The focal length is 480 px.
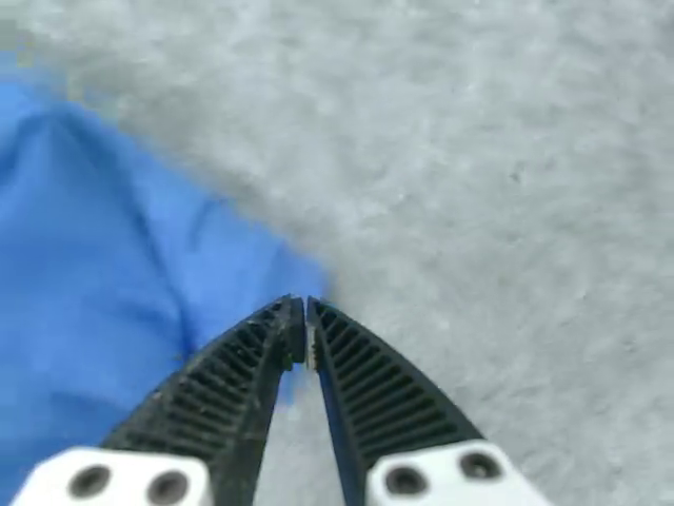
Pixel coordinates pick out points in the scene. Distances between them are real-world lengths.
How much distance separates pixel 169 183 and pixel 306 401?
0.093 metres

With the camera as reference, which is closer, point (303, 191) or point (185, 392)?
point (185, 392)

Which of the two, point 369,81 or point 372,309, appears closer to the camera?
point 369,81

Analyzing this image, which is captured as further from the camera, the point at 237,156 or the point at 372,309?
the point at 372,309

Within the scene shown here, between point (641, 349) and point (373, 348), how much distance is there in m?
0.136

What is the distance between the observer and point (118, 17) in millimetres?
135

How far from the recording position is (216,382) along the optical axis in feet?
0.313

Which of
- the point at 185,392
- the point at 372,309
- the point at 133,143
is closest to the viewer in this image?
the point at 185,392

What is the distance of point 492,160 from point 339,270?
62mm

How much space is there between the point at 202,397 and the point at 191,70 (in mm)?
96

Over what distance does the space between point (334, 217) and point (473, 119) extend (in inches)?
2.13

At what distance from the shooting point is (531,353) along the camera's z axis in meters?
0.181

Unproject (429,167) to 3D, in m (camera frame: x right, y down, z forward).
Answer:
(0.032, -0.026, 0.156)

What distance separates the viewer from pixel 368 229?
161mm

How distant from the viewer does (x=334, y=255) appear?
0.163m

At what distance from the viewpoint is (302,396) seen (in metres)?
0.179

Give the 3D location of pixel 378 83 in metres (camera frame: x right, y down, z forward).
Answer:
(0.014, -0.050, 0.147)

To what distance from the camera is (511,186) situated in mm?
161

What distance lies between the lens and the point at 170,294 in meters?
0.154

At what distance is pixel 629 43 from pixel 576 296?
86 millimetres

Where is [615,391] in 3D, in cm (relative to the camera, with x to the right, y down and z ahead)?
(11.3, 5.7, 19.0)

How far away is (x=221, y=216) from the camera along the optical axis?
0.152m

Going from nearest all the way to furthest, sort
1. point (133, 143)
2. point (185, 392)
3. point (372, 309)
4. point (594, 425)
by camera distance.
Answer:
point (185, 392)
point (133, 143)
point (372, 309)
point (594, 425)
